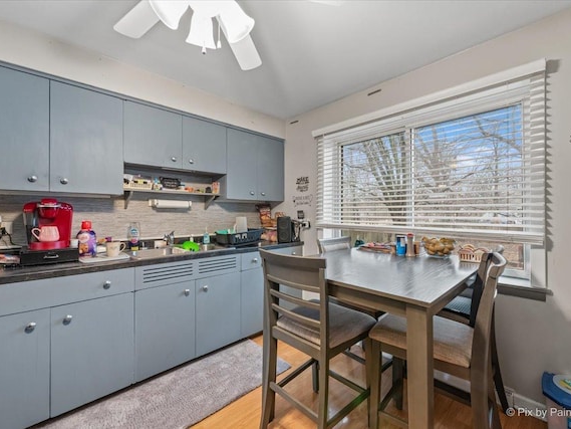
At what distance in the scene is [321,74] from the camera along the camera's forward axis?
2.27m

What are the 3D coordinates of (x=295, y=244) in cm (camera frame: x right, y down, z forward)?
(11, 35, 300)

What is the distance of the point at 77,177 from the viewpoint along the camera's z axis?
72.3 inches

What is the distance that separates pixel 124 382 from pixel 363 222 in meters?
2.34

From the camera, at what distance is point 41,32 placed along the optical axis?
170cm

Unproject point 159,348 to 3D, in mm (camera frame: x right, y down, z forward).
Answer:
(-955, 1005, 1916)

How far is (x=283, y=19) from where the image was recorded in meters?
1.61

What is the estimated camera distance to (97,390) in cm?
165

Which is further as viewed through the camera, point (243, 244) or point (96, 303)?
point (243, 244)

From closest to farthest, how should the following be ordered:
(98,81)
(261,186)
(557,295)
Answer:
(557,295) → (98,81) → (261,186)

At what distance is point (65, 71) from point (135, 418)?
2.36 meters

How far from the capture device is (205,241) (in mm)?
2726

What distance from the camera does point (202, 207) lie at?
285 centimetres

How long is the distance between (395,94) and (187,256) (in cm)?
228

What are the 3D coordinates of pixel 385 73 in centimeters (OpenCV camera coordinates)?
(86, -122, 225)

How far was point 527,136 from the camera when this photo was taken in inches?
66.8

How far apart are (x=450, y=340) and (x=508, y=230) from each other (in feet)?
3.39

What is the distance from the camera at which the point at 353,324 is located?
54.4 inches

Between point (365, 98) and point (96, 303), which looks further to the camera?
point (365, 98)

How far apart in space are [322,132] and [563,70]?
1.78 meters

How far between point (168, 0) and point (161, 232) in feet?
6.27

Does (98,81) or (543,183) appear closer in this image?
(543,183)

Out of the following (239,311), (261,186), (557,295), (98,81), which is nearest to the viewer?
(557,295)
